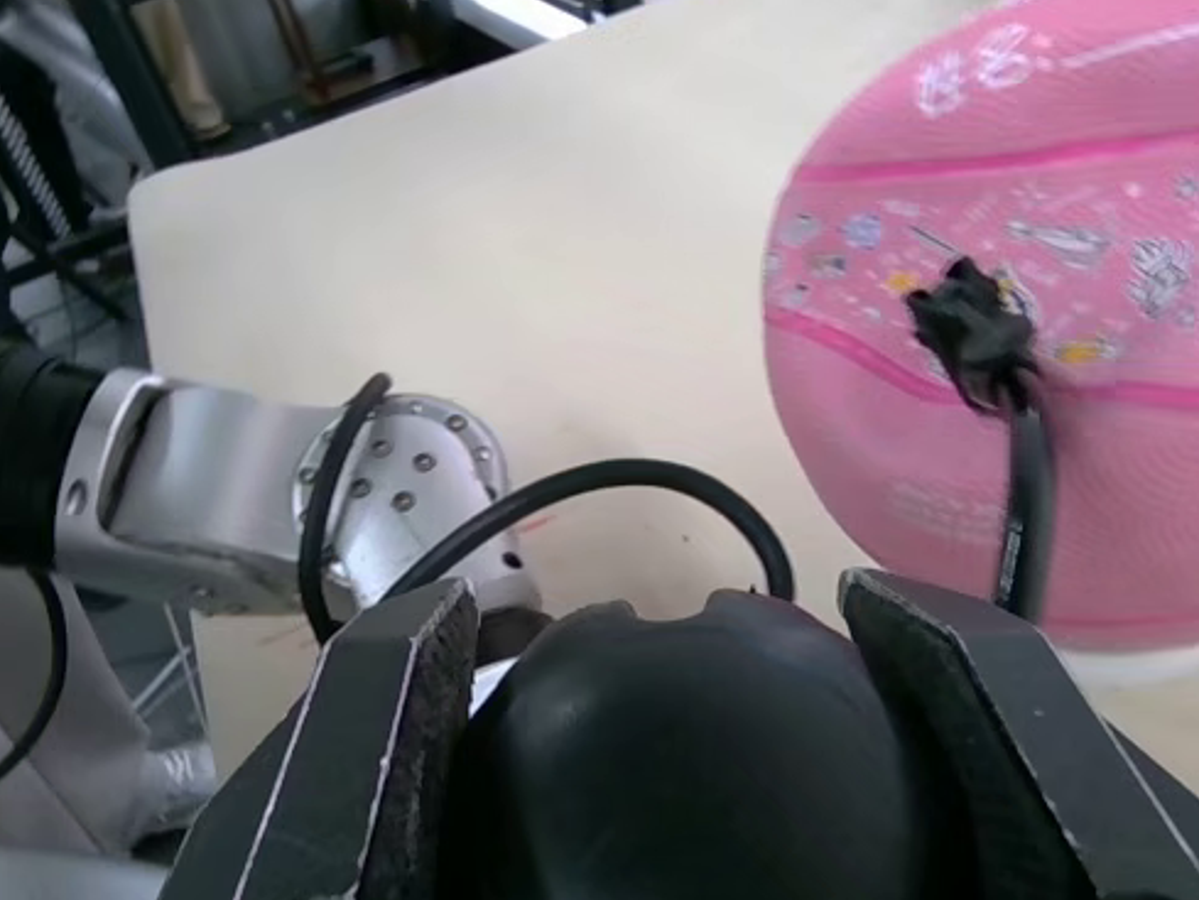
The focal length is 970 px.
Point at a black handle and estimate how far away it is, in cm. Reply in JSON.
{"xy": [702, 874], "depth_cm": 6.6}
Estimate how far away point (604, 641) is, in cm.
8.0
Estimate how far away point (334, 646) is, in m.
0.078
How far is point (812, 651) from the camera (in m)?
0.078
